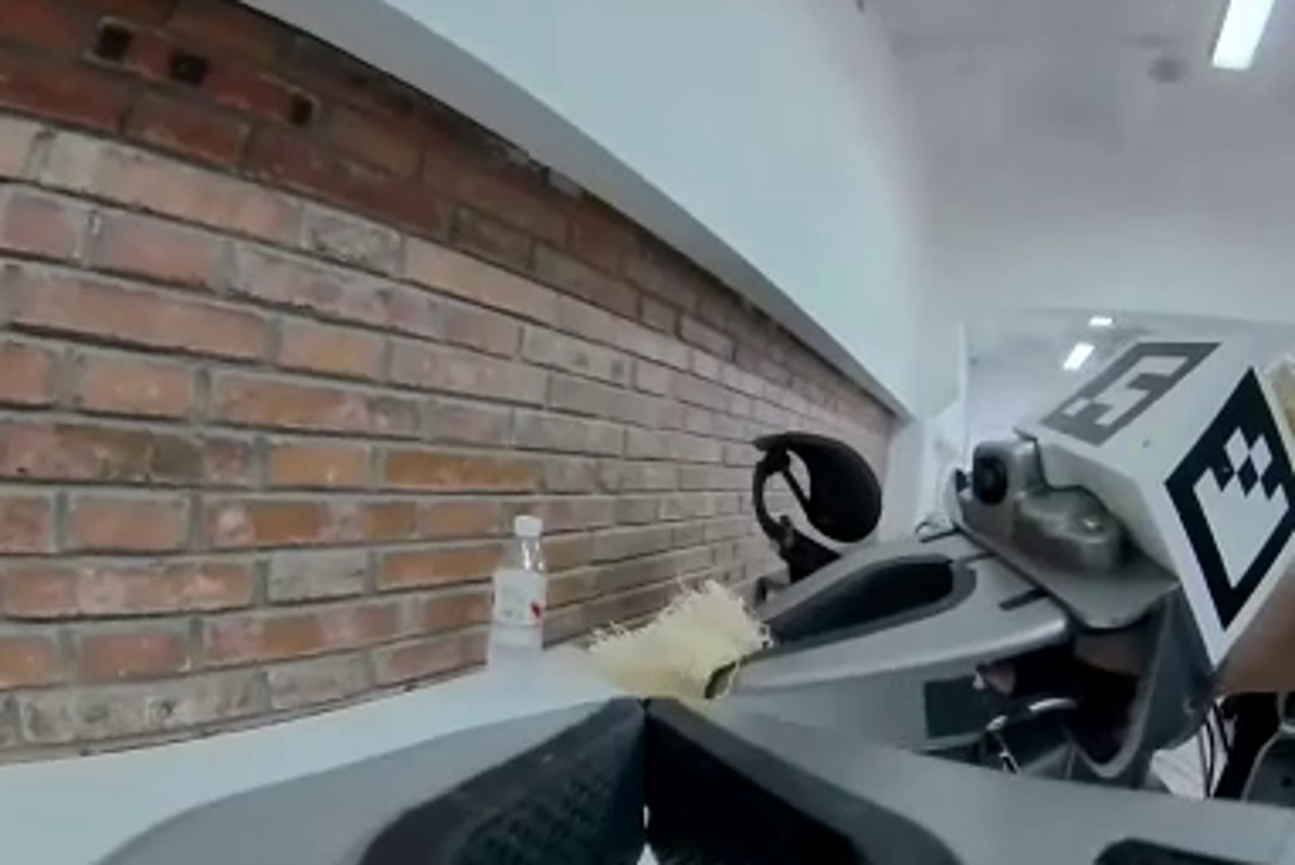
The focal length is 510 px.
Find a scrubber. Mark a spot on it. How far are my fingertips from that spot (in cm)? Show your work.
Where the fingertips would meet: pixel (673, 687), depth ≈ 11.0 cm
Scrubber: pixel (683, 646), depth ≈ 14.8 cm
Ahead = object depth − fingertip depth = 14.8 − 11.0 = 3.8 cm
Right of the fingertips ≈ 0.5 cm
Down from the fingertips ≈ 0.5 cm
Distance = √(ahead² + right² + down²) = √(3.8² + 0.5² + 0.5²) = 3.9 cm
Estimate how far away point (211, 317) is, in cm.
38.0
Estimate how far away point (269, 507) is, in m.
0.440
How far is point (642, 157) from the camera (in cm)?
61.2
